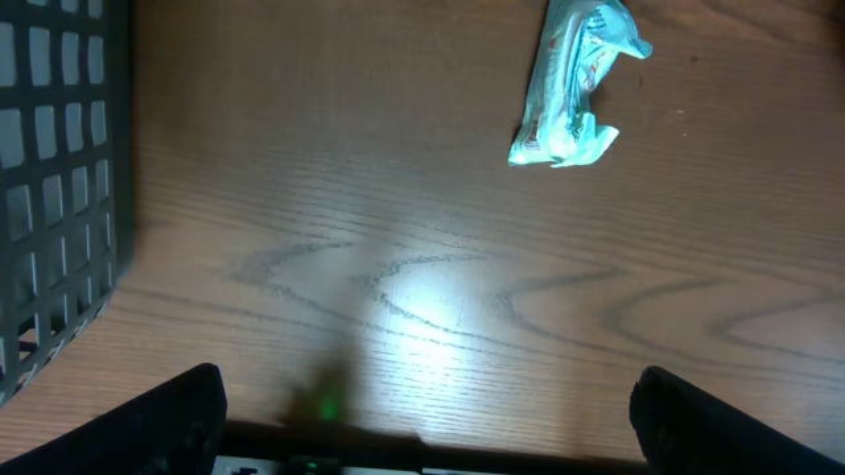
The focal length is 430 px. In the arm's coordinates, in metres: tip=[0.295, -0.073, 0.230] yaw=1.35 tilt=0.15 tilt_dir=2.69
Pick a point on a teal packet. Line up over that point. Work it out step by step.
Teal packet: at (590, 33)
Where the gripper would land: (414, 185)
Error right in the picture ≈ 0.102 m
Error up in the picture ≈ 0.100 m
Picture right, in the arm's axes = (cos(yaw), sin(yaw)) = (cos(1.35), sin(1.35)) = (0.219, 0.976)
Picture up, in the arm's axes = (-sin(yaw), cos(yaw)) = (-0.976, 0.219)
Move = error right × picture right + error up × picture up = 0.102 × (0.219, 0.976) + 0.100 × (-0.976, 0.219) = (-0.075, 0.121) m
New position = tip + move = (0.295, -0.073) + (-0.075, 0.121) = (0.220, 0.048) m
Length of the move = √((-0.075)² + 0.121²) = 0.142 m
Lined up before moving (within 0.02 m)? 0.142 ≥ 0.02, so no
